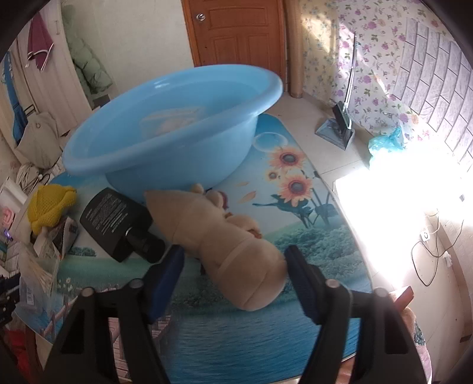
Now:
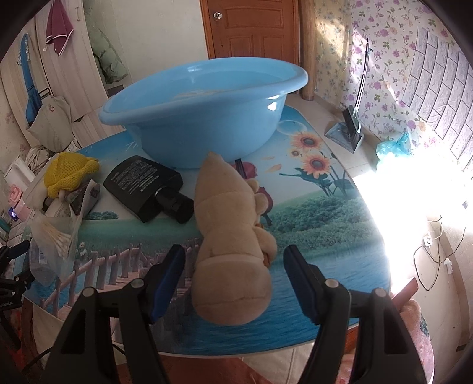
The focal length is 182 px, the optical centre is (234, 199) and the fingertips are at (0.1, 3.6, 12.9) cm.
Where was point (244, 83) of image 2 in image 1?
[219, 97]
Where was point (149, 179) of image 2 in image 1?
[119, 217]
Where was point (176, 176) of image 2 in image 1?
[144, 214]
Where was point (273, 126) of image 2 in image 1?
[248, 144]
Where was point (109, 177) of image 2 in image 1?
[84, 213]
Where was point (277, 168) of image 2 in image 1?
[251, 197]
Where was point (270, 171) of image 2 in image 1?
[243, 201]
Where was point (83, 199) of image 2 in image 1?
[63, 237]
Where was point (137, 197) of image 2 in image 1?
[110, 238]
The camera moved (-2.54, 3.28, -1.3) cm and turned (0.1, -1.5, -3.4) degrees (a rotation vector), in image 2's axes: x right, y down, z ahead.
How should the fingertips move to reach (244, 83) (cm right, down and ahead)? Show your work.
Match in image 1: (219, 97)
Lens distortion: too large to triangulate
Depth by eye ~ 25.3 cm
Right of the camera ~ 1.7 cm
Down from the camera ~ -19.0 cm
Offset = (right, down, depth) - fingertips = (1.7, -19.0, 25.3) - (0.1, 3.6, 12.9) = (1.6, -22.6, 12.4) cm
Would closing now pinch that exact spot? no
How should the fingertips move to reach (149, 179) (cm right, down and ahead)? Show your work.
Match in image 1: (119, 217)
Lens distortion: too large to triangulate
Depth by eye ~ 16.4 cm
Right of the camera ~ -8.3 cm
Down from the camera ~ -2.0 cm
Offset = (right, down, depth) - fingertips = (-8.3, -2.0, 16.4) - (0.1, 3.6, 12.9) = (-8.4, -5.6, 3.5) cm
Would closing now pinch that exact spot? no
